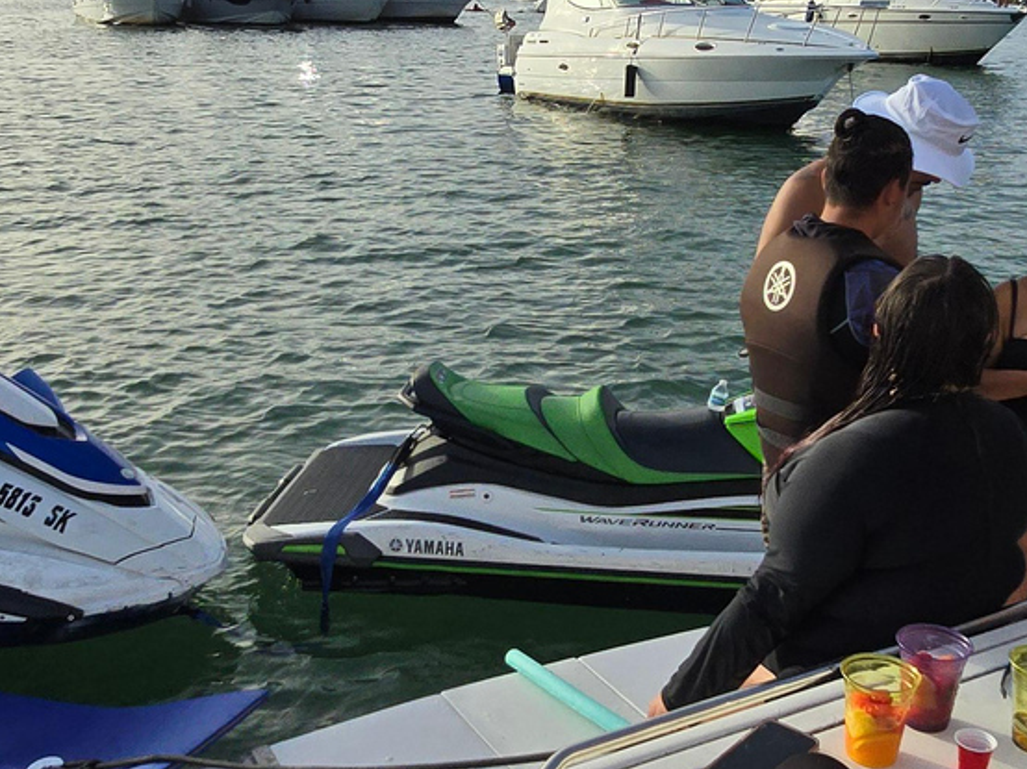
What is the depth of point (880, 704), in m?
1.97
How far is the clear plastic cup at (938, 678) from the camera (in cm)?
207.0
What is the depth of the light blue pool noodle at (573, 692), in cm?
339.3
